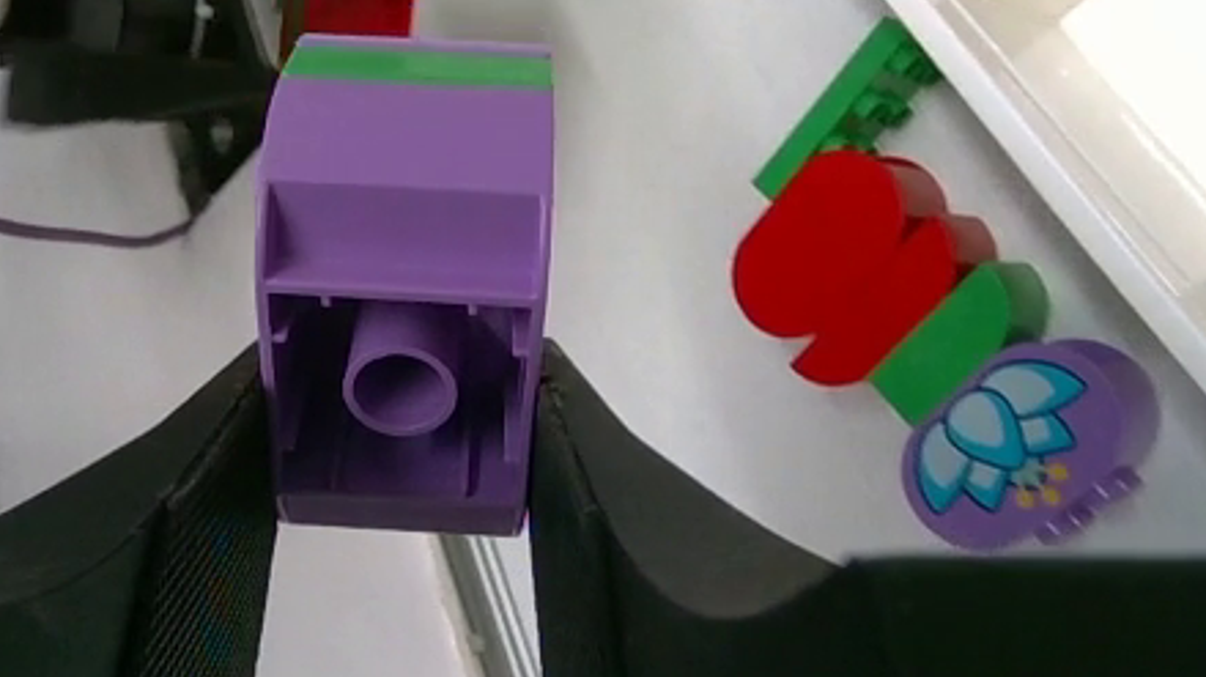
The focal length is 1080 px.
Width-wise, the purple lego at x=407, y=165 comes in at 3.1 cm.
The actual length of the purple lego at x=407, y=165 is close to 6.0 cm.
